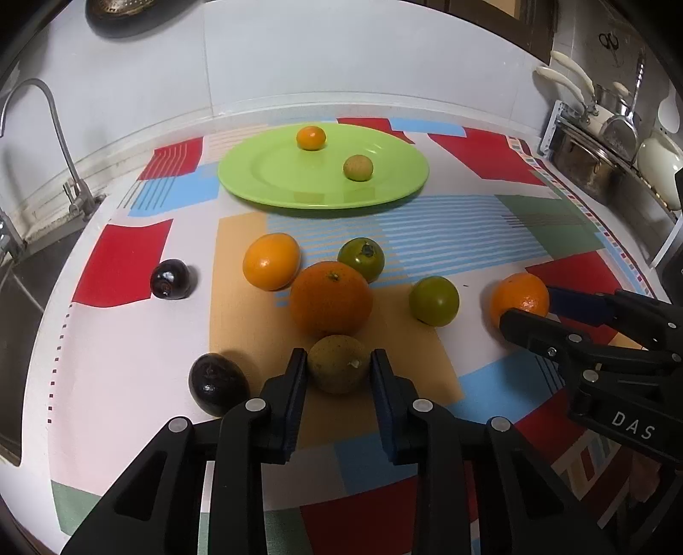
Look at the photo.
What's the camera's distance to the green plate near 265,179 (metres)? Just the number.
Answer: 0.230
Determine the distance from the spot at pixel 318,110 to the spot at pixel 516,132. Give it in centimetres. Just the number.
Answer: 43.7
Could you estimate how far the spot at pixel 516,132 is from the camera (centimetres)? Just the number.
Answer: 40.2
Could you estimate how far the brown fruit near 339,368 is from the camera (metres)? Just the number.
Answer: 0.103
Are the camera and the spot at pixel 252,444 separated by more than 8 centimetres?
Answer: No.
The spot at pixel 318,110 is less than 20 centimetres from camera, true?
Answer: No.
